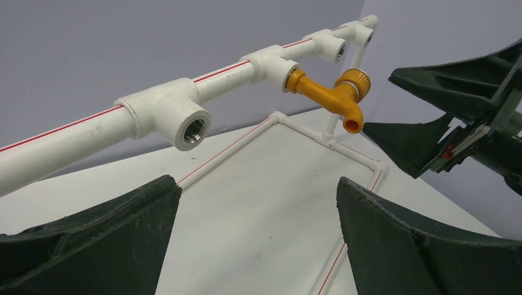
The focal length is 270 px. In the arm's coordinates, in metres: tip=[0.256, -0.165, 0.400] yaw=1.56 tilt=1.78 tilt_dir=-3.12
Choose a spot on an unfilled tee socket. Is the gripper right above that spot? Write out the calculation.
Unfilled tee socket: pixel (188, 120)
Where the gripper would land: below the image
Gap right in the image: about -0.051 m
Gap up in the image: about 0.058 m
Image right, in the arm's axes = (cos(yaw), sin(yaw)) = (cos(1.56), sin(1.56)) = (0.011, 1.000)
Image up, in the arm's axes = (-sin(yaw), cos(yaw)) = (-1.000, 0.011)
Move = gap right * image right + gap up * image up = -0.051 * (0.011, 1.000) + 0.058 * (-1.000, 0.011) = (-0.059, -0.050) m
New position = tip + move = (0.256, -0.165) + (-0.059, -0.050) = (0.197, -0.215) m
Length of the move = sqrt((-0.059)^2 + (-0.050)^2) = 0.077 m
Lined up (within 0.02 m)? 0.077 >= 0.02, so no
